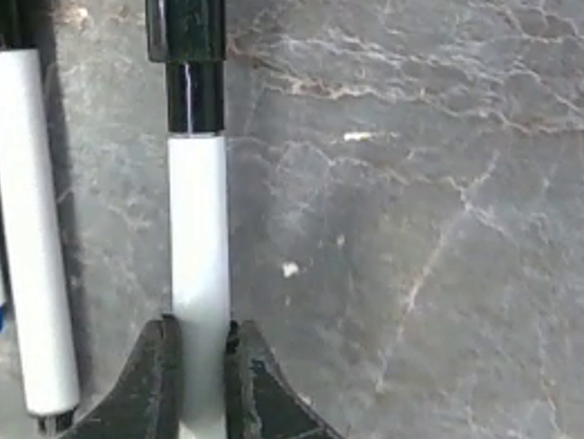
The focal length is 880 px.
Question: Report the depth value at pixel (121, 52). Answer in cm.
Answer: ~15.6 cm

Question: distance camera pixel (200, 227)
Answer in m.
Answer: ~0.136 m

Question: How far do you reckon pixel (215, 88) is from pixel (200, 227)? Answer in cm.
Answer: ~2.2 cm

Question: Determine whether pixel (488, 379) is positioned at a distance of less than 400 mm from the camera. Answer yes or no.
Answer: yes

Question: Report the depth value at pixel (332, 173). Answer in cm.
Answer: ~16.0 cm

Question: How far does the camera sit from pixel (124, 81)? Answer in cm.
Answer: ~15.7 cm

